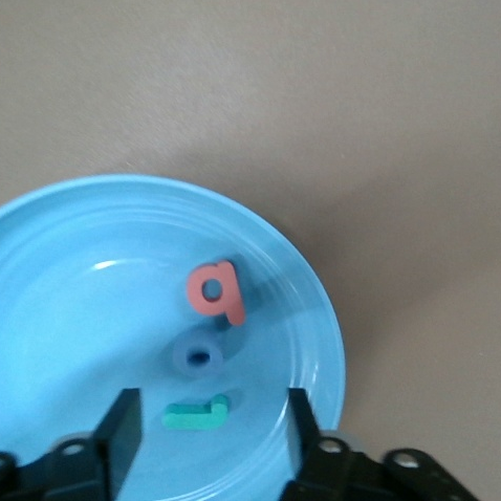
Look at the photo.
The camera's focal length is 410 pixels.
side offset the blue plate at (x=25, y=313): left 9.2 centimetres
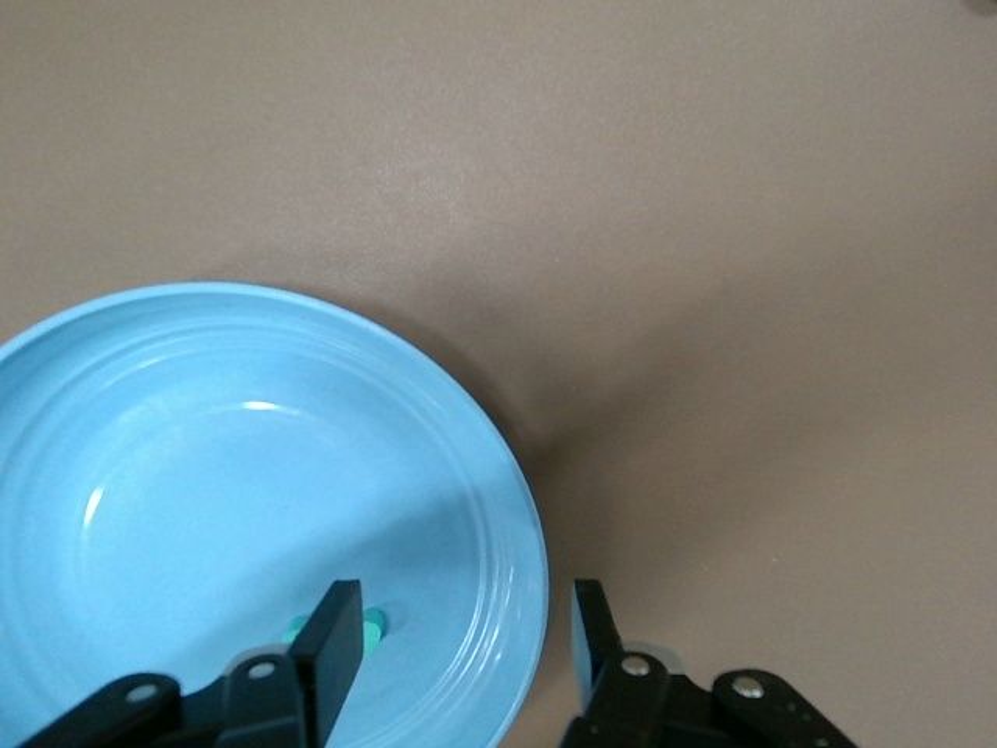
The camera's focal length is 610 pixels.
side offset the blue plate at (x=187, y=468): left 9.4 centimetres
